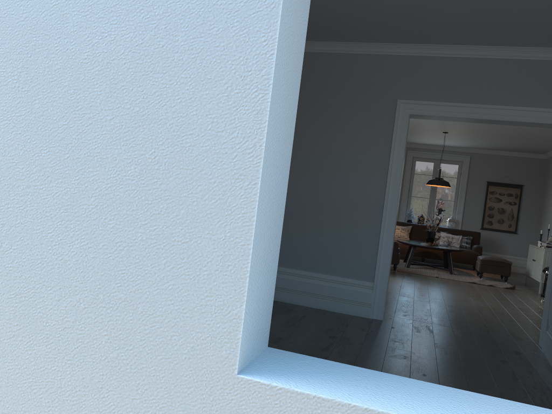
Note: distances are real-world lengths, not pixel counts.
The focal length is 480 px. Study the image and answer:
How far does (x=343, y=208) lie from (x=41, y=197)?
4031 millimetres

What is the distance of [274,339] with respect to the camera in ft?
12.2

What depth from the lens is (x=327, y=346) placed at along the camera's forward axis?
12.1ft

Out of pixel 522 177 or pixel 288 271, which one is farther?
pixel 522 177

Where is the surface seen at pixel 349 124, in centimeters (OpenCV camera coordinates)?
(76, -81, 491)

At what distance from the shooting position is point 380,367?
3.37m

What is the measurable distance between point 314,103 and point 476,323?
295 centimetres

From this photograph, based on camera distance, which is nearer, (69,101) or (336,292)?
(69,101)

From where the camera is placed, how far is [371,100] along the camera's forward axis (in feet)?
15.9

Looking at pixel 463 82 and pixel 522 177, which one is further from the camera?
pixel 522 177

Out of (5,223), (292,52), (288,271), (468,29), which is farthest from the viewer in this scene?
(288,271)

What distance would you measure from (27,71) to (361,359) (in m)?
3.04

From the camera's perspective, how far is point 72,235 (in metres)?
1.05

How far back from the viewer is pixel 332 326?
4312mm

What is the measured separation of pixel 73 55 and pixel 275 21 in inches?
18.3

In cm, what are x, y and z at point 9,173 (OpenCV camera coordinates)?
(-61, -7, 110)

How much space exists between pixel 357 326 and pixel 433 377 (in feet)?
3.75

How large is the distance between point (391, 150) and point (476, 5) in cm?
153

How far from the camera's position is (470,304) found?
6253 mm

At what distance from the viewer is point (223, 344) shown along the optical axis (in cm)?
94

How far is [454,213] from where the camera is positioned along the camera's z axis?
11.4 m

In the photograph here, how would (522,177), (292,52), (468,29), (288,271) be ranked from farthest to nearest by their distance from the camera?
(522,177)
(288,271)
(468,29)
(292,52)

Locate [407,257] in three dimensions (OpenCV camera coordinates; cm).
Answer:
(277, 114, 1004)
